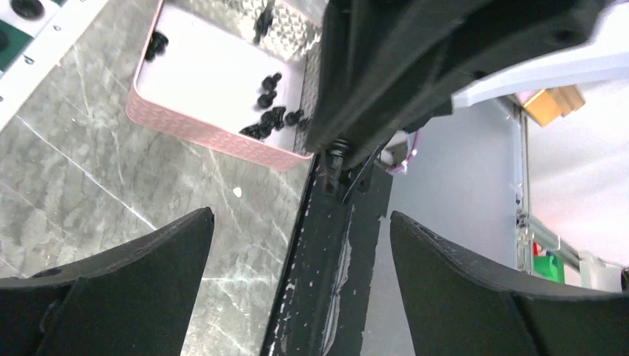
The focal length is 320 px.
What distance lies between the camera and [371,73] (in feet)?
0.453

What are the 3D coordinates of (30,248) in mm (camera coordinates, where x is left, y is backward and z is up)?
(202, -226, -49)

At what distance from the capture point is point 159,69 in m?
0.302

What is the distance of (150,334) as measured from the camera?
0.305ft

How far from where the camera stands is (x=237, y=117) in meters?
0.340

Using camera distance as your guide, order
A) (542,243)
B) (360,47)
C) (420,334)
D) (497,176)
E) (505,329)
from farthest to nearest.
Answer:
1. (542,243)
2. (497,176)
3. (360,47)
4. (420,334)
5. (505,329)

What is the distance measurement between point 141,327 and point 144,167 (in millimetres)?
223

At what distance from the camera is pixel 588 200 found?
118.7 centimetres

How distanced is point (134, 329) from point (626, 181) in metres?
1.494

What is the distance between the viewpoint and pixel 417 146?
0.515m

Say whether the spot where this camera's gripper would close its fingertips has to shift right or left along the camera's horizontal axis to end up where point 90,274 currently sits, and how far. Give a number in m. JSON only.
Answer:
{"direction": "left", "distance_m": 0.046}

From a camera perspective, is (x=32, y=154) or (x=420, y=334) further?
(x=32, y=154)

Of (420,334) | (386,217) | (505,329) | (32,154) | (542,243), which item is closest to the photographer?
(505,329)

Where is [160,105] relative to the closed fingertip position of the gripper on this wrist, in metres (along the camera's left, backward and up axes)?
(0.114, -0.100, 0.076)

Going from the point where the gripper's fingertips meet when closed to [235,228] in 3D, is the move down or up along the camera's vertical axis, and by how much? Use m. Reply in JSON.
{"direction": "down", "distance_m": 0.030}

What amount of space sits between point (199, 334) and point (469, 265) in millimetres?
265

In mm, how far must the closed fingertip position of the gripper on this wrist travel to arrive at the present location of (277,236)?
199

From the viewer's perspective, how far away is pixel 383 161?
46.0cm

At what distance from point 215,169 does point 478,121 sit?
56.7cm

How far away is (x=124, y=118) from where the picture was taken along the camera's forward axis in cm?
27.8

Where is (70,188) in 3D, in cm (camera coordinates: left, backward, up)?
(18.9, -24.6, -0.7)

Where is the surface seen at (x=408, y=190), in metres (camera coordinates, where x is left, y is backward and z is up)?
(-0.142, -0.480, -0.015)

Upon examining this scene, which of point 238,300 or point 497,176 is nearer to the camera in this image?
point 238,300

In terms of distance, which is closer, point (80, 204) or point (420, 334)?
point (420, 334)

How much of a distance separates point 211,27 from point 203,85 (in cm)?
7.2

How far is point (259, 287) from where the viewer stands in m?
0.319

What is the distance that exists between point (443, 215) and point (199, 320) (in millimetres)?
399
